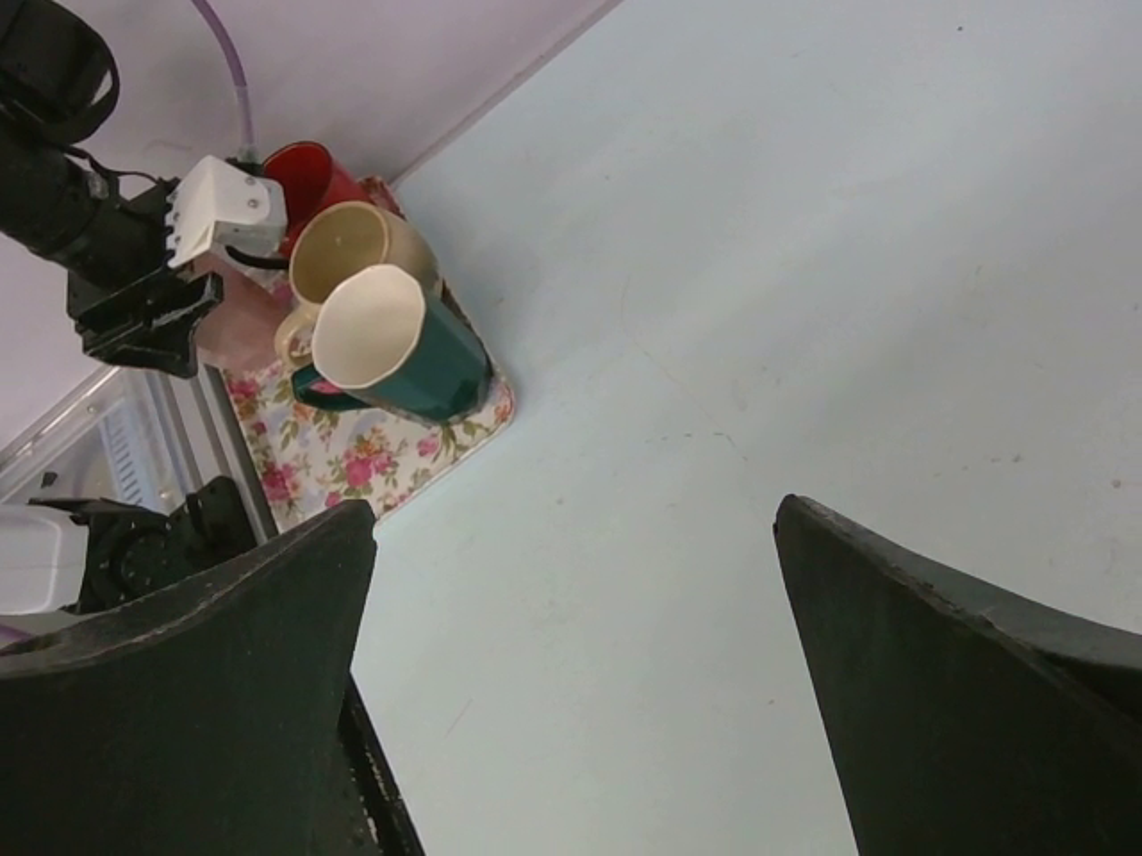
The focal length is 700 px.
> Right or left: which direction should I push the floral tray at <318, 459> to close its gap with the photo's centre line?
right
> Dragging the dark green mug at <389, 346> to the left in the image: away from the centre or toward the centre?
away from the centre
